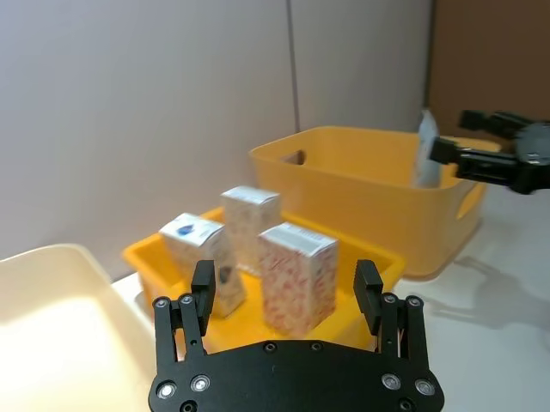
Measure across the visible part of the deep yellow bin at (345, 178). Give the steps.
Actual span ~ 31.1 cm
Edges: (286, 138), (469, 235)
Apparent span = sqrt((469 - 286)**2 + (235 - 138)**2) = 207 px
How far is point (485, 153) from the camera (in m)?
0.249
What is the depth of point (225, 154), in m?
0.506
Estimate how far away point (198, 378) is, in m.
0.122
